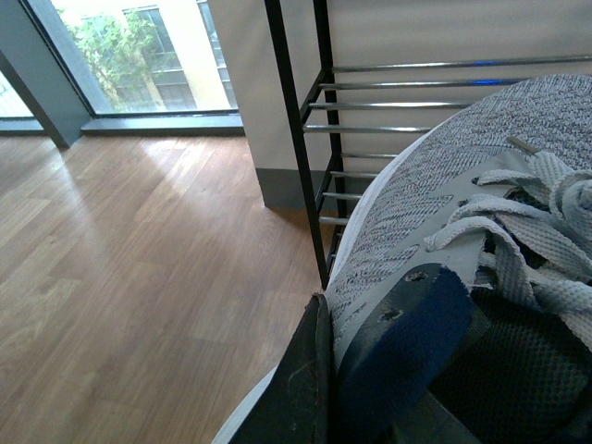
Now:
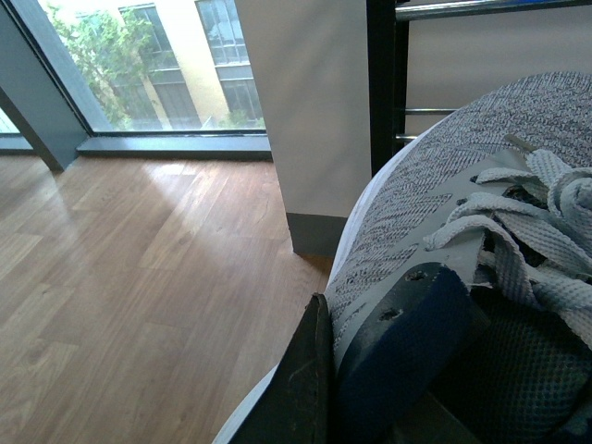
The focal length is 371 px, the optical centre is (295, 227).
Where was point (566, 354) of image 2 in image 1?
on the gripper
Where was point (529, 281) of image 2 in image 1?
on the gripper
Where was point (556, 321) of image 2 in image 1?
on the gripper
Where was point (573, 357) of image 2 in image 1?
on the gripper
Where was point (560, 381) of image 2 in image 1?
on the gripper
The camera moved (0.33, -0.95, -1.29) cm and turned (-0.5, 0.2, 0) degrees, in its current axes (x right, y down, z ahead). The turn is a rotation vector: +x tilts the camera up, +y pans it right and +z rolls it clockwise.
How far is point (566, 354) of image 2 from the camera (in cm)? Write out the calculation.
In image 1: it moves with the camera, so can't triangulate
Depth by eye ≈ 8.1 cm
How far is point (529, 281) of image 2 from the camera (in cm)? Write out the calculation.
In image 1: it moves with the camera, so can't triangulate
Depth by eye ≈ 8.0 cm
